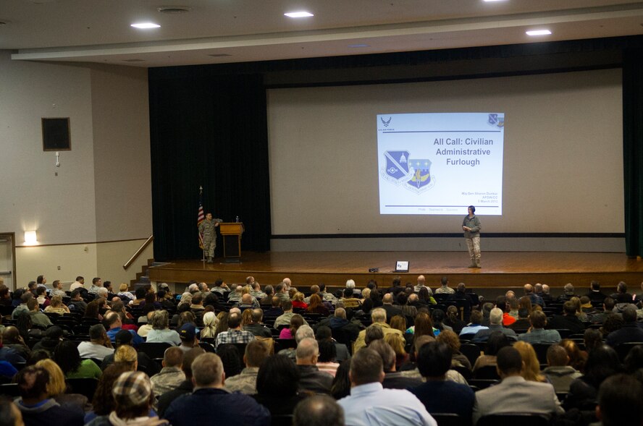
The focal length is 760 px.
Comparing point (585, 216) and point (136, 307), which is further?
point (585, 216)

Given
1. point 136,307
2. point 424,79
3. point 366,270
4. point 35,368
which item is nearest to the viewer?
point 35,368

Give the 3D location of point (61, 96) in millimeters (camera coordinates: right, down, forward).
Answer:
(-5521, -2473, 16094)

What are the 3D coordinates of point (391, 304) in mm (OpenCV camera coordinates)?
(799, 1044, 8680)

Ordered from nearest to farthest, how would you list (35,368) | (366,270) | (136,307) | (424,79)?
1. (35,368)
2. (136,307)
3. (366,270)
4. (424,79)

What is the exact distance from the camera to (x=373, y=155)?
715 inches

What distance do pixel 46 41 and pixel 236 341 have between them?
10204mm

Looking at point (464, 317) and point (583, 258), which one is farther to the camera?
point (583, 258)

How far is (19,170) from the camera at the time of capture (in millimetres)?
15922

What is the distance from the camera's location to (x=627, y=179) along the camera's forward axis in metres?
15.5

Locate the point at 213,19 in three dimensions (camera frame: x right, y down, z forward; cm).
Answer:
(-185, -331, 1298)

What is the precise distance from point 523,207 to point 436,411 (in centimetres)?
1403

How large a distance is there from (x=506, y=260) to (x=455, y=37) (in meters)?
4.66

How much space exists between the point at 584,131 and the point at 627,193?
1819 mm

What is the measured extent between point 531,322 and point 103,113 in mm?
12245

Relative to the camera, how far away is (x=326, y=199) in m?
18.8

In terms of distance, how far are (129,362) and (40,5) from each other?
8.44 metres

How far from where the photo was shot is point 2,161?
623 inches

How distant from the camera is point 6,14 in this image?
1224cm

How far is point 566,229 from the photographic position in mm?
16891

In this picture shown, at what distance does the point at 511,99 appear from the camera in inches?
673

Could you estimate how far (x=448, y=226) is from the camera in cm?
1767

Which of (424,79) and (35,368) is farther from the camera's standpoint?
(424,79)
